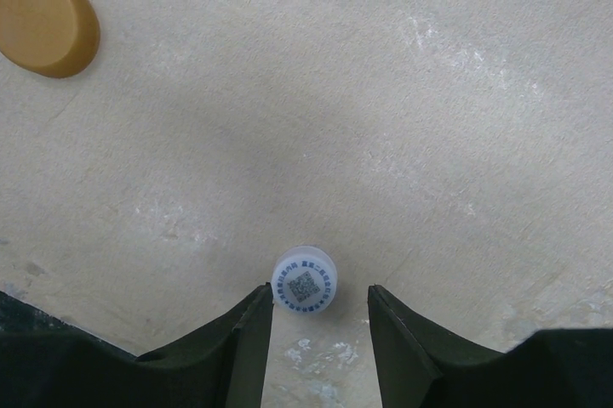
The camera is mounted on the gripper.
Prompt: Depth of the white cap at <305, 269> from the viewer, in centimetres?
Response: That's 16.3 centimetres.

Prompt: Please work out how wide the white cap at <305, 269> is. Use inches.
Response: I'd put it at 1.1 inches.

